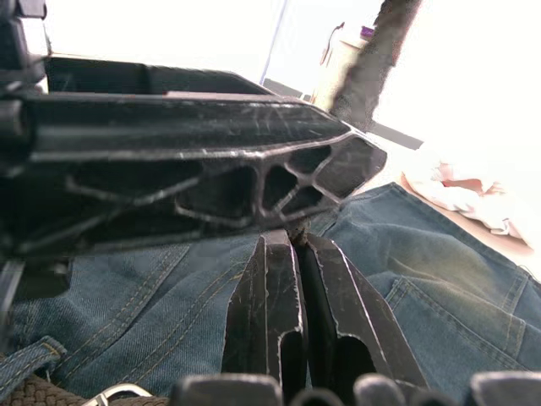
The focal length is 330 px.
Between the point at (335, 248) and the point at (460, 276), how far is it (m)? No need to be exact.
Somewhere around 0.33 m.
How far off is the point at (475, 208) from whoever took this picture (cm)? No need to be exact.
It's roughly 47 cm from the lens.
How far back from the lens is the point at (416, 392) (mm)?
The point at (416, 392) sits about 52 mm away.
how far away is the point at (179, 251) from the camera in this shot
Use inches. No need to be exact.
Somewhere near 10 in.
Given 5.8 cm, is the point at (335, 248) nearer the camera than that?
No.
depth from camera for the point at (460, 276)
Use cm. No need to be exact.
Roughly 34 cm from the viewpoint.
